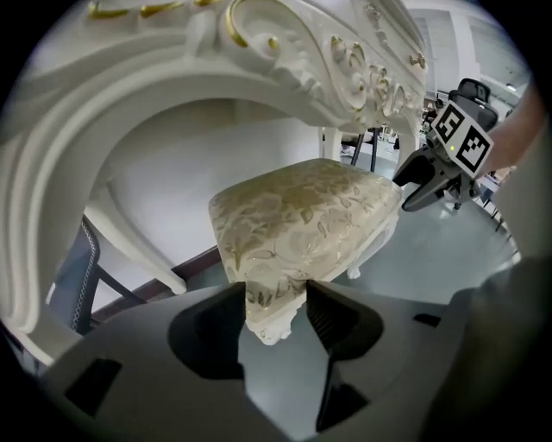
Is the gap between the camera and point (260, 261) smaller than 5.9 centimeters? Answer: Nope
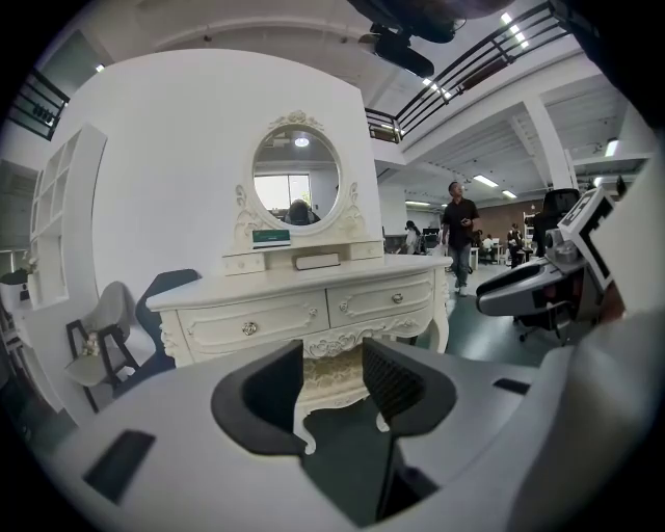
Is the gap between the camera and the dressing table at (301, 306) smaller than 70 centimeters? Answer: Yep
